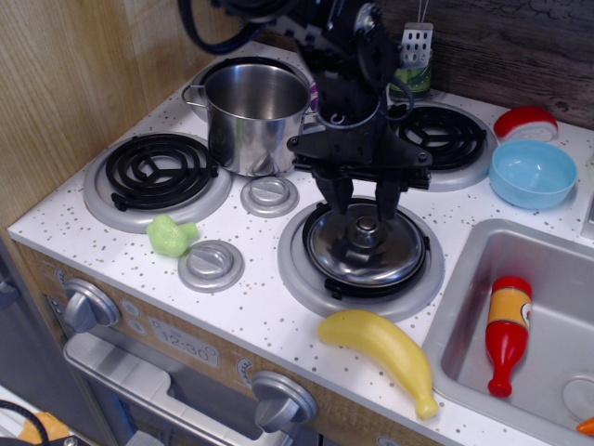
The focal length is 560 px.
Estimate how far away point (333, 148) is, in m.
0.380
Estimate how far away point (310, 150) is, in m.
0.400
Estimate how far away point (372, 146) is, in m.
0.371
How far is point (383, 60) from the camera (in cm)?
32.3
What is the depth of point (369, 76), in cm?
31.2
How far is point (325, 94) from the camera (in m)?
0.339
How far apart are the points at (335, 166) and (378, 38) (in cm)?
12.1
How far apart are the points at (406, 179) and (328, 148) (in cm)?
5.9
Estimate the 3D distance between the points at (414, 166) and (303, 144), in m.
0.081
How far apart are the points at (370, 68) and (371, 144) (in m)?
0.068
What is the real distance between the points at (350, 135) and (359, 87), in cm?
4.3
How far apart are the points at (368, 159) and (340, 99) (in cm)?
5.6
